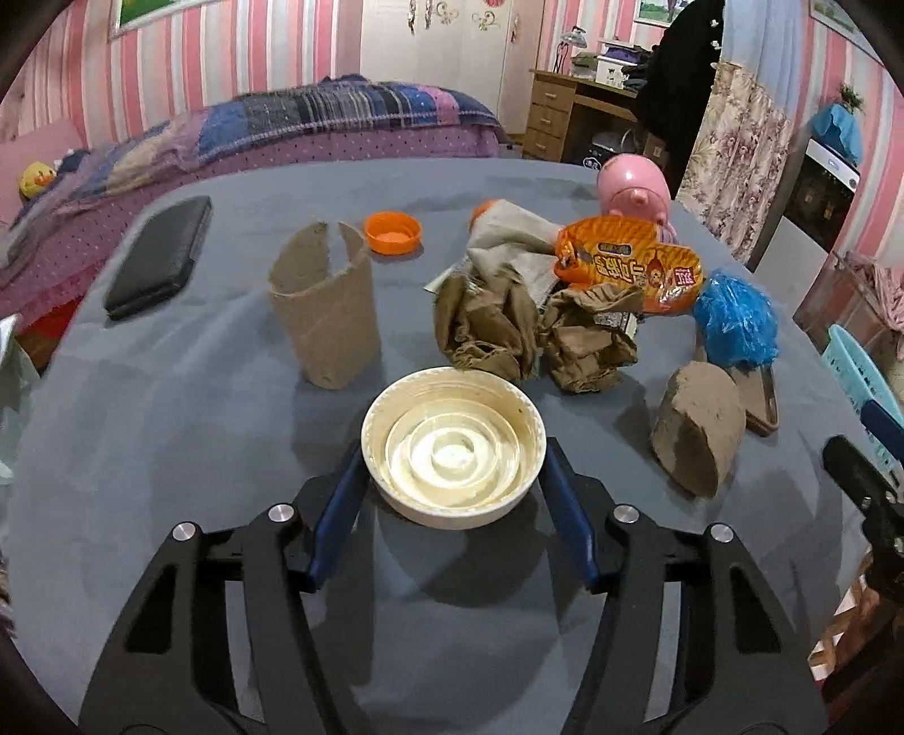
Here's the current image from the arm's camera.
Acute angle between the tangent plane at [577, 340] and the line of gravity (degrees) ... 66
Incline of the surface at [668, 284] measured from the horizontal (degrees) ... 30
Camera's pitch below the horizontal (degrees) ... 50
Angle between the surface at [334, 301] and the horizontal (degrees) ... 88
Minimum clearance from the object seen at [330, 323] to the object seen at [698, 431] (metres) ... 0.13
